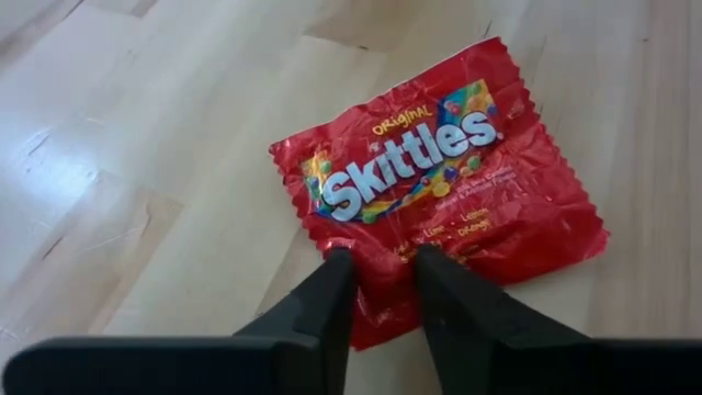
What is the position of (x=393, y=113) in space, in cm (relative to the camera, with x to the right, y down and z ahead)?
(1.2, -2.6, 10.7)

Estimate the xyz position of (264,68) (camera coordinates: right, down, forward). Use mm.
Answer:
(-35, -52, 139)

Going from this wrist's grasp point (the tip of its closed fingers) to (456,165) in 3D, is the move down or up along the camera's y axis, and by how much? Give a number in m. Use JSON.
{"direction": "up", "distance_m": 0.029}

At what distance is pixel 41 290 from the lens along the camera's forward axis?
4.39 inches

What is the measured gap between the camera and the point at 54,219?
0.400ft

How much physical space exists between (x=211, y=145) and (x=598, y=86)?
13.5cm

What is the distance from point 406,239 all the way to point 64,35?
183 millimetres

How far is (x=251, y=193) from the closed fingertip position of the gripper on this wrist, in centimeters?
4.9

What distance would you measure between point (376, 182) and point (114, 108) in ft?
0.371

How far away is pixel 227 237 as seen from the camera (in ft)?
0.367

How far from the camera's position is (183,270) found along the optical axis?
0.357 feet

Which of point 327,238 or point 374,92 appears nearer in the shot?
point 327,238

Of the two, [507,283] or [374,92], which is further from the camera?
[374,92]

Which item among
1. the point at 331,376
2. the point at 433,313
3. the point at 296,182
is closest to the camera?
the point at 331,376

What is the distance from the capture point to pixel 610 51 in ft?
0.407

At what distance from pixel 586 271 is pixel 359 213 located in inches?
2.51

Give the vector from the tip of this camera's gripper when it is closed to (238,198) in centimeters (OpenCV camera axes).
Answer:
(-4.8, -2.0, 0.8)

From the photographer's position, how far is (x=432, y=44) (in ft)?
0.442

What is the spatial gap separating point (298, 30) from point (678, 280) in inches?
5.95

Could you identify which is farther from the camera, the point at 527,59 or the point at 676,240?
the point at 527,59

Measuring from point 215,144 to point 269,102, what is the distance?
0.082 feet

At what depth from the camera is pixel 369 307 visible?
98mm

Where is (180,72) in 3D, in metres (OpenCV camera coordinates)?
(-0.071, -0.052, 0.144)

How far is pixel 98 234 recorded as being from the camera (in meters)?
0.118

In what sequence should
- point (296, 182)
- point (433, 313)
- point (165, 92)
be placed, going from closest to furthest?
point (433, 313), point (296, 182), point (165, 92)

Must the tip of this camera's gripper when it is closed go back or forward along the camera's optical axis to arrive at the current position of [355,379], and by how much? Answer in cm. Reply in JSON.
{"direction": "back", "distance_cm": 1.9}

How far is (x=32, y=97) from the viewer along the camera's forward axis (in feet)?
0.487
